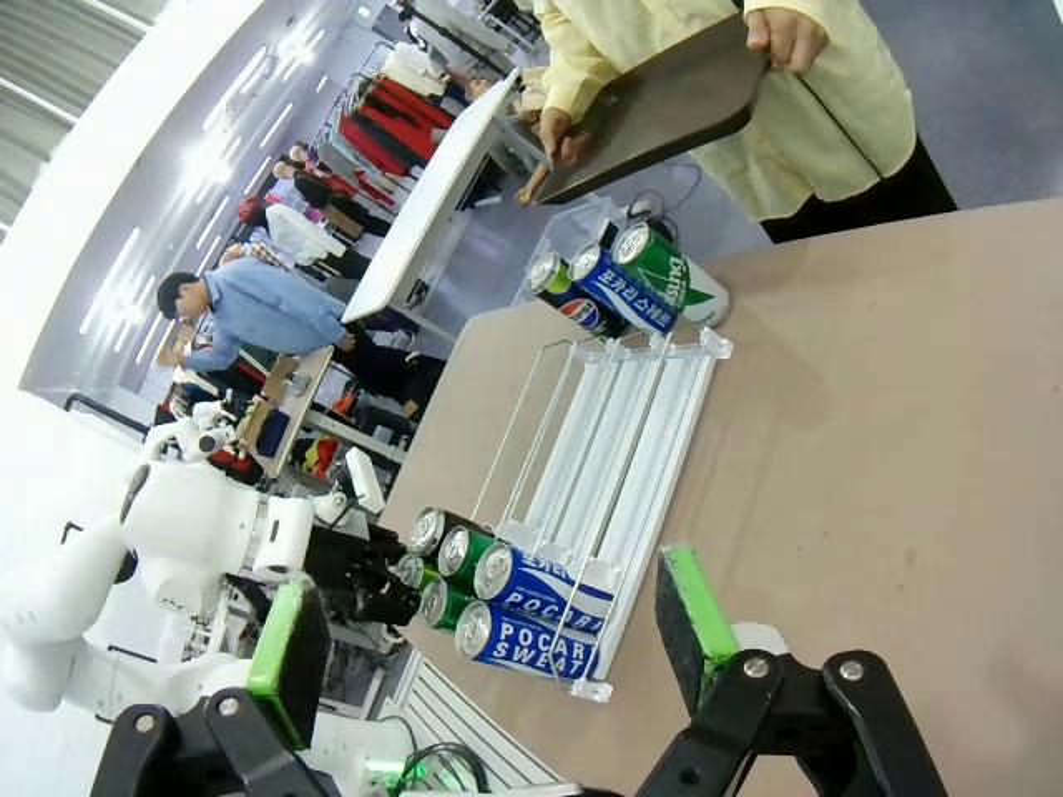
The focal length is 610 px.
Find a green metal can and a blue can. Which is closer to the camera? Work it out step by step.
Green metal can: at (462, 547), depth ≈ 57.1 cm
Blue can: at (515, 580), depth ≈ 49.6 cm
Comparison: 49.6 < 57.1
Closer: blue can
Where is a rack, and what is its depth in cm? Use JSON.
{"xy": [585, 510], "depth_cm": 66.4}
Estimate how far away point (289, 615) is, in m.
0.108
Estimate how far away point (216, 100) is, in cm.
358.9
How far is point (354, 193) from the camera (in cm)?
408.2
